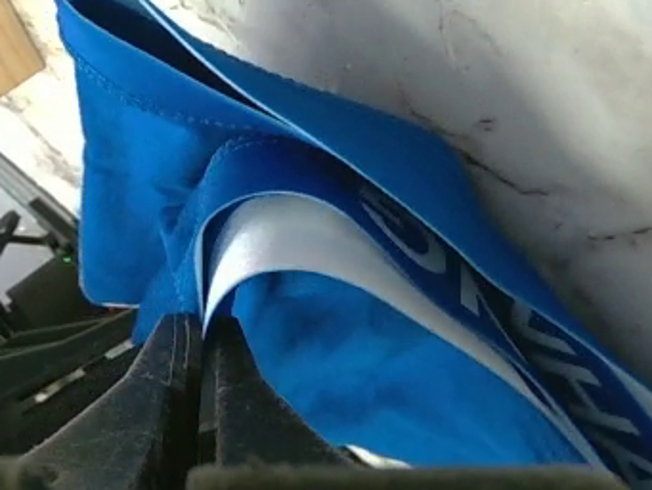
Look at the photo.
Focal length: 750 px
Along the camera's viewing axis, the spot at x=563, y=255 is 13.0 cm out.
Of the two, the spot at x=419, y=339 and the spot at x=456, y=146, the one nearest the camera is the spot at x=456, y=146.
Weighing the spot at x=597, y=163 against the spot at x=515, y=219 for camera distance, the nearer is the spot at x=597, y=163.
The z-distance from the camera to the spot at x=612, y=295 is 12.7 cm.
